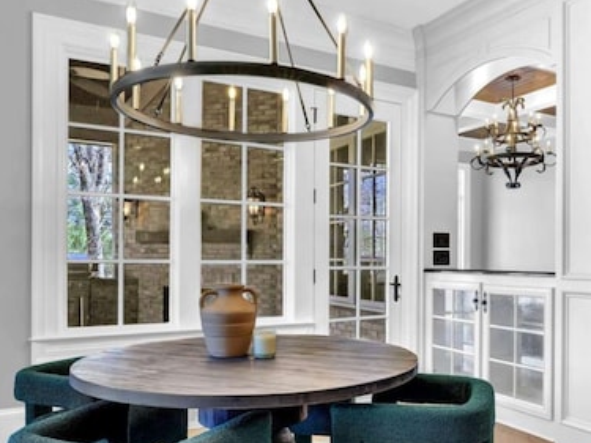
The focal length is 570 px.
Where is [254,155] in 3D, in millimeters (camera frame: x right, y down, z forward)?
(-274, -466, 4128)

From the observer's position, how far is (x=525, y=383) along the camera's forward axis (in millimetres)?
3468

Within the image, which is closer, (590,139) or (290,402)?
(290,402)

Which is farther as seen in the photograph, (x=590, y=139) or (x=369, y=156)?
(x=369, y=156)

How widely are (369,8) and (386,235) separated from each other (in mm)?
1704

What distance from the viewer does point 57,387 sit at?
2.18 m

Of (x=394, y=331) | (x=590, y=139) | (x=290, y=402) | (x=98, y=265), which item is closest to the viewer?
(x=290, y=402)

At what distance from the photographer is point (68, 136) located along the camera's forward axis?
362cm

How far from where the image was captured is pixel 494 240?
946 centimetres

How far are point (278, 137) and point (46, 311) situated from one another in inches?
73.0

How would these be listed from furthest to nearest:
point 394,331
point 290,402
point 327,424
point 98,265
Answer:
1. point 394,331
2. point 98,265
3. point 327,424
4. point 290,402

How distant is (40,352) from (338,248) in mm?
2070

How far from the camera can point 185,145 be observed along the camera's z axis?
3.87 metres

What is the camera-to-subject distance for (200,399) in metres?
1.60

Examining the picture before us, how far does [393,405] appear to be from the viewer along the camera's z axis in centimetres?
170

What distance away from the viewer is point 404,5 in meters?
4.04

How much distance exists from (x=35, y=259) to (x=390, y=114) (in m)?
2.70

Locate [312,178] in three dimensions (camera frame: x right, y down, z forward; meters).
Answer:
(0.14, -0.31, 4.22)

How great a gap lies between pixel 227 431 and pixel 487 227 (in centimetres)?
878

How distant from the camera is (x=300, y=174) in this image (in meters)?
4.18

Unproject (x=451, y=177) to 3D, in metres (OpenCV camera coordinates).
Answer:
(1.30, -0.37, 4.61)

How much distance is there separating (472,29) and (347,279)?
2.08 metres

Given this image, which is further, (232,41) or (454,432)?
(232,41)
